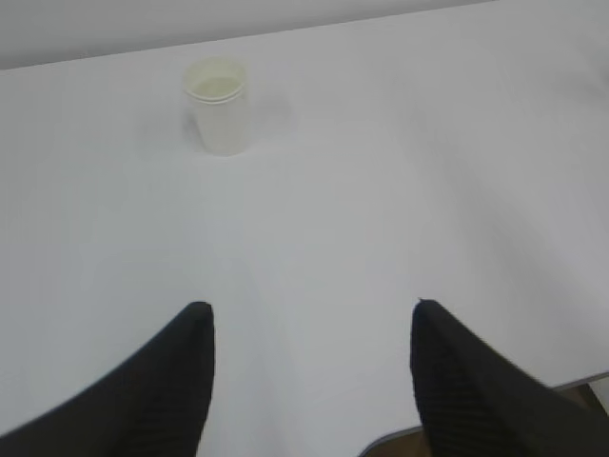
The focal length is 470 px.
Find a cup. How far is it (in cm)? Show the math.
Position in the image: (212, 81)
Opposite edges: (212, 57), (221, 156)
Size in the image = sqrt((221 - 212)**2 + (156 - 57)**2) = 99 px
True size ~ 10.4 cm
Depth = focal length * true size / size in the image = 470 * 10.4 / 99 = 49.4 cm
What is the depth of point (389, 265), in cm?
42.5
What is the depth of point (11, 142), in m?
0.54
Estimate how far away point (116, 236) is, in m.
0.45
